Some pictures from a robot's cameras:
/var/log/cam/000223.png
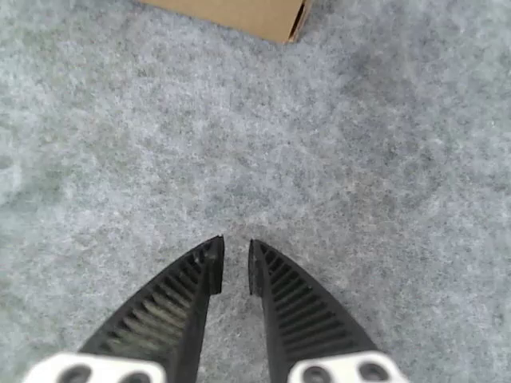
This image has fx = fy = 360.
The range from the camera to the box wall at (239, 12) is 133 millimetres.
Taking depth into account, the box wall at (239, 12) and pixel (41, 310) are 130 millimetres apart.
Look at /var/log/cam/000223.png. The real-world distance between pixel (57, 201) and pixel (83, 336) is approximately 50 millimetres.
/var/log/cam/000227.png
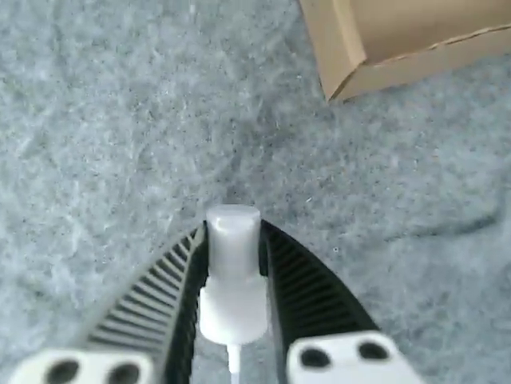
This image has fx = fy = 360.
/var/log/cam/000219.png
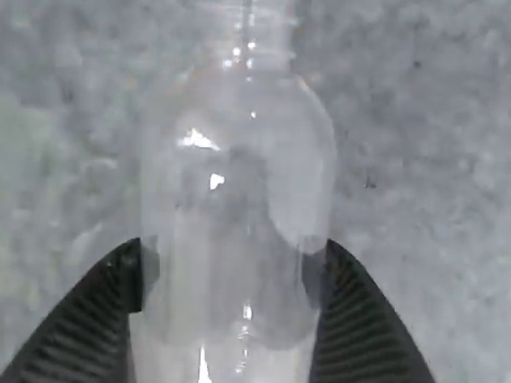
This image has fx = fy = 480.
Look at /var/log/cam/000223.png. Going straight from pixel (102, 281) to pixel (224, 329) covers 48 millimetres.
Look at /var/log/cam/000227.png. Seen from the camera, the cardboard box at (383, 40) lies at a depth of 163 millimetres.
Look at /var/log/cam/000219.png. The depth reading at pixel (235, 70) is 135 millimetres.
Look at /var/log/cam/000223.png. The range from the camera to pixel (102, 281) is 133 millimetres.
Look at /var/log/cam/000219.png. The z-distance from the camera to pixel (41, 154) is 142 millimetres.
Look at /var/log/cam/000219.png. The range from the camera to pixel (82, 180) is 146 millimetres.
